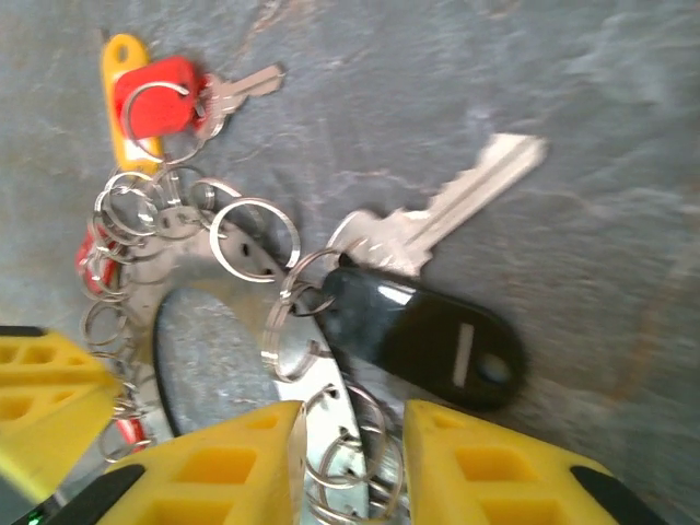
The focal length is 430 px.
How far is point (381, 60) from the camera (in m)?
0.09
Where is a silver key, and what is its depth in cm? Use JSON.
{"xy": [395, 243], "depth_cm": 8.9}
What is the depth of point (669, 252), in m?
0.06
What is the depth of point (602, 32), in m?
0.06
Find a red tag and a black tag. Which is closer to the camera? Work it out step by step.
Red tag: at (161, 112), depth ≈ 12.9 cm
Black tag: at (451, 347), depth ≈ 8.3 cm
Depths: 8.3 < 12.9
Closer to the camera: black tag
